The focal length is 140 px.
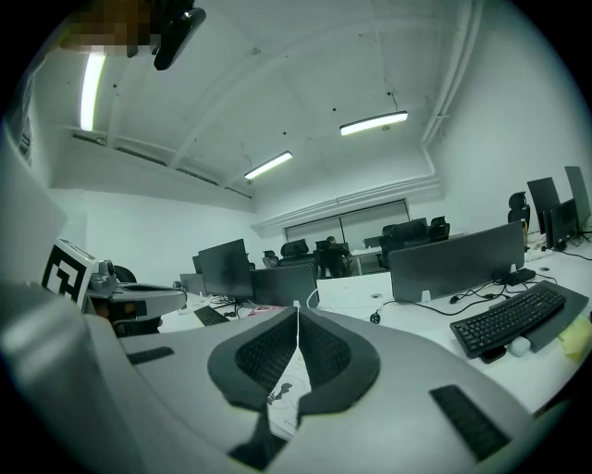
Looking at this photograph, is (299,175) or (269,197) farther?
(269,197)

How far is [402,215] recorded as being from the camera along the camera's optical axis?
3.133m

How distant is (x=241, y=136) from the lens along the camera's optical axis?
238.9 centimetres

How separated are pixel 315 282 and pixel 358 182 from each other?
10.750ft

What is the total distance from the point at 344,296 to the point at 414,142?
4.123 m

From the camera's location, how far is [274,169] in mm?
3683

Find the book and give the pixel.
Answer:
[287, 393]

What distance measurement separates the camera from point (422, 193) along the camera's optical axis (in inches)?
106.30

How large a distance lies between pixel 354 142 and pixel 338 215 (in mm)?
1963

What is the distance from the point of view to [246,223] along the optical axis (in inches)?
163.83

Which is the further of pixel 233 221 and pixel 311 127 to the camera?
pixel 233 221

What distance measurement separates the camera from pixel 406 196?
2904 mm

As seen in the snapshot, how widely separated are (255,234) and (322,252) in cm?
259.2

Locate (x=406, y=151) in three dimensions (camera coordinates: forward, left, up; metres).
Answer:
(2.593, -2.645, 2.117)

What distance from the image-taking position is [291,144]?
282.3 cm

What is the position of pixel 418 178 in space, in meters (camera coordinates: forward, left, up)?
(2.315, -2.571, 1.277)

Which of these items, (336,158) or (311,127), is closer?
(311,127)

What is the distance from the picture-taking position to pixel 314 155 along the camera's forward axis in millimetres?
3293
